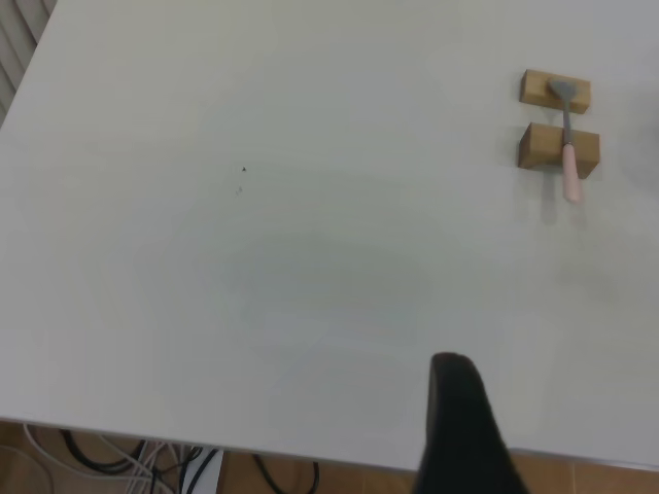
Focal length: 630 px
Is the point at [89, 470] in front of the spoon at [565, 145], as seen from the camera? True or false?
false

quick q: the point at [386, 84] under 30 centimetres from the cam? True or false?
false

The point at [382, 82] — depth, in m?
0.580 metres

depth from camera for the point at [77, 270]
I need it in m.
0.477 metres

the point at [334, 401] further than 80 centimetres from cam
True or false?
false

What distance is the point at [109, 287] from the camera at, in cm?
47.3 centimetres

